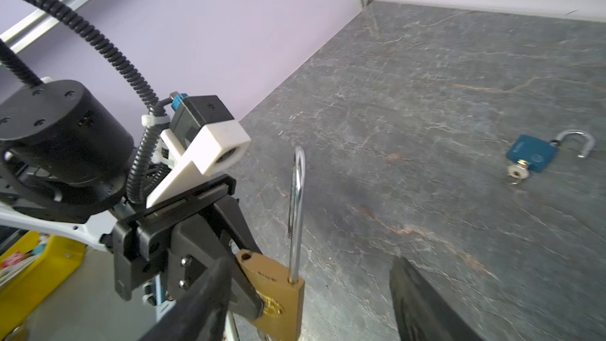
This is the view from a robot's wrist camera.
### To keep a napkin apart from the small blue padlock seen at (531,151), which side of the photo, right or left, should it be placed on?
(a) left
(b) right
a

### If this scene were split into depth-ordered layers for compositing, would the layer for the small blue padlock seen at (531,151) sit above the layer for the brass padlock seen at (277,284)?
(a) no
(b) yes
a

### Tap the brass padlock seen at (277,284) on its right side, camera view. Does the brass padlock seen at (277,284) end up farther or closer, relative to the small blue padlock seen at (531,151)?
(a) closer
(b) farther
b

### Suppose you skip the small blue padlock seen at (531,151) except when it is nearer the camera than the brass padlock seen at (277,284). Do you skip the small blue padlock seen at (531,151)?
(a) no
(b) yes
b

